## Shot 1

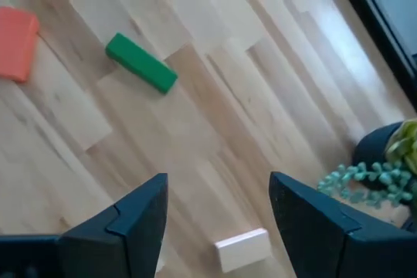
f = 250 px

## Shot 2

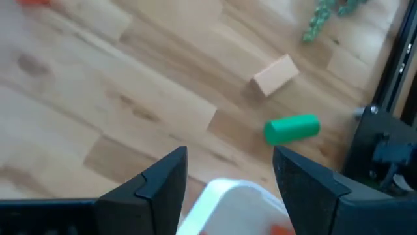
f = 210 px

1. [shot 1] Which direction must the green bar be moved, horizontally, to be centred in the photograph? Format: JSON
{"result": "right"}
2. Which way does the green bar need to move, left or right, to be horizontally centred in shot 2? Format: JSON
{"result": "left"}
